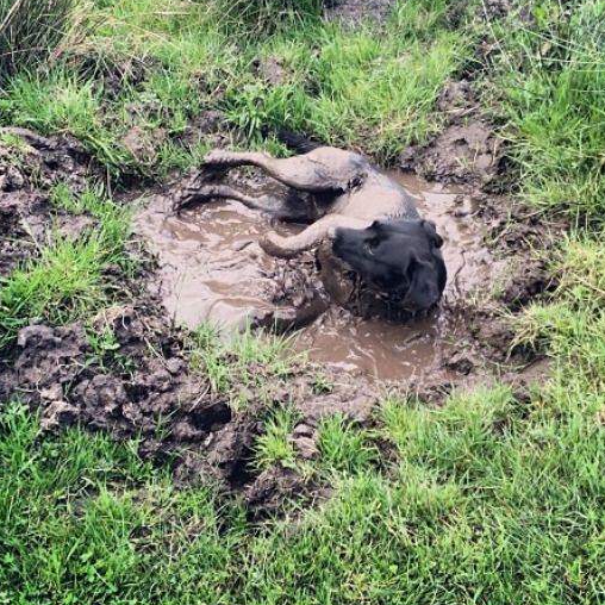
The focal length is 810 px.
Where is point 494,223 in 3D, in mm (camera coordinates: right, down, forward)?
(1055, -435, 4466)

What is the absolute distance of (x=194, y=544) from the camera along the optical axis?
2.98m

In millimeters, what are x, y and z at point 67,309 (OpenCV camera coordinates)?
(-1060, 29, 3663)

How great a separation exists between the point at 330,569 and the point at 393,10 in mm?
4026

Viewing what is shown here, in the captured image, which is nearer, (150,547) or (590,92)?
(150,547)

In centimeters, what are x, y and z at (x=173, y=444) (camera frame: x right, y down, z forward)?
(-52, 57, 331)

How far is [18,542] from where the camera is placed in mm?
2855

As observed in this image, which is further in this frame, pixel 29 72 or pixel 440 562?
pixel 29 72

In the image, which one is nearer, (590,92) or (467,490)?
(467,490)

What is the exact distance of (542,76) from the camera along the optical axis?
189 inches

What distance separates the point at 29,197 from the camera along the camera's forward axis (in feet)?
13.5

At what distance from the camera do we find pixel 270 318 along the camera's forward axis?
156 inches

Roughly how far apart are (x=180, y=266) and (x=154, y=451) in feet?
4.18

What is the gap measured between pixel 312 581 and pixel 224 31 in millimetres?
3941

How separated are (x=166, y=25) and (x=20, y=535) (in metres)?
3.79

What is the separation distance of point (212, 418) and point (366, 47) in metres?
2.97

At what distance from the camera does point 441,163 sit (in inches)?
193

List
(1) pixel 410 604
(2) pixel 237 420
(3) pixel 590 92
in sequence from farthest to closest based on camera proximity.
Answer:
(3) pixel 590 92, (2) pixel 237 420, (1) pixel 410 604

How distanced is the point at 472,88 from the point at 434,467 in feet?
9.22

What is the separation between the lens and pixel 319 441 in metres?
3.39

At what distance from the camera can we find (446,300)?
4132mm

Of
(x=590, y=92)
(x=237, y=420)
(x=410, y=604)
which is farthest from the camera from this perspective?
(x=590, y=92)

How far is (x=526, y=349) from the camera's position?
3.82 m
